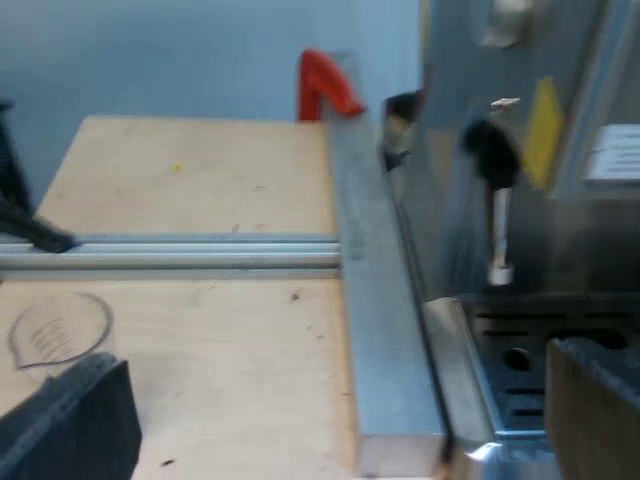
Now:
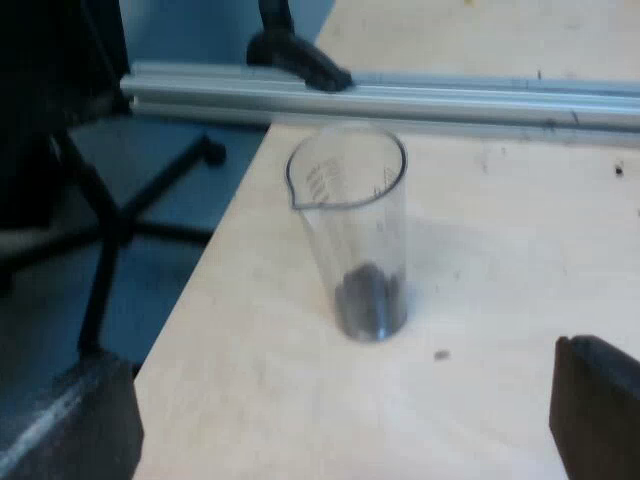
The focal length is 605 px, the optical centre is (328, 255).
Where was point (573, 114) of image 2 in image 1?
[257, 258]
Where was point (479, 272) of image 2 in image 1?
[195, 390]
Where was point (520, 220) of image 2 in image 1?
[225, 343]
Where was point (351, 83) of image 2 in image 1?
[76, 244]
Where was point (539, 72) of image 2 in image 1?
[236, 226]
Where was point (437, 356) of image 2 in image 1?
[165, 464]
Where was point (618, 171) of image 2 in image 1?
[295, 298]
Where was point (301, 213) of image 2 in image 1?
[24, 371]
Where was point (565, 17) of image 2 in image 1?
[252, 180]
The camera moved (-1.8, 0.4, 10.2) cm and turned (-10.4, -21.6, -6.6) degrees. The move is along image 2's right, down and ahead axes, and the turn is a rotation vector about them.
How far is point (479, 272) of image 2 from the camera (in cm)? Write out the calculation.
In image 1: (195, 390)
Lens distortion: small
Without the rotation = (195, 390) rotated by (10.4, 21.6, 6.6) degrees = (419, 273)
Disparity in x = 419 - 479 = -60 px
Pixels from centre = 419 - 328 = 91 px
Depth = (focal length * move right - pixels from centre * move ahead) / disparity = (605 * (-1.8) - 91 * 10.2) / (-60) = (-1089 - 928.2) / (-60) = -2017.2 / (-60) = 33.6 cm
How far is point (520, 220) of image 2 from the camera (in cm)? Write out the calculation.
In image 1: (225, 343)
Lens distortion: small
Without the rotation = (225, 343) rotated by (10.4, 21.6, 6.6) degrees = (453, 233)
Disparity in x = 453 - 520 = -67 px
Pixels from centre = 453 - 328 = 125 px
Depth = (focal length * move right - pixels from centre * move ahead) / disparity = (605 * (-1.8) - 125 * 10.2) / (-67) = (-1089 - 1275) / (-67) = -2364 / (-67) = 35.3 cm
